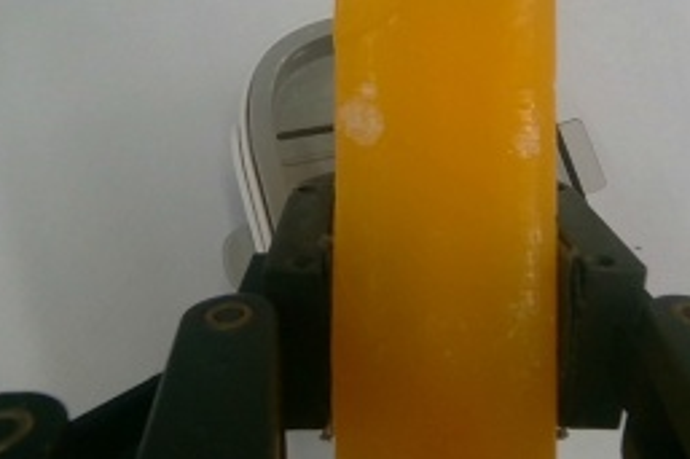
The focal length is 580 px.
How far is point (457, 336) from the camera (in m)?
0.07
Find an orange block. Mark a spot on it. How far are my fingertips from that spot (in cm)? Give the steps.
Where the fingertips would meet: at (423, 232), depth: about 11.2 cm
Orange block: at (444, 301), depth: about 7.4 cm
Forward = object depth - fingertip depth = 7.4 - 11.2 = -3.8 cm
Right of the fingertips: about 0.0 cm
Down from the fingertips: about 0.6 cm
Distance = sqrt(forward^2 + right^2 + down^2) = sqrt((-3.8)^2 + 0.0^2 + 0.6^2) = 3.8 cm
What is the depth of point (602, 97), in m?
0.22
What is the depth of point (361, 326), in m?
0.07
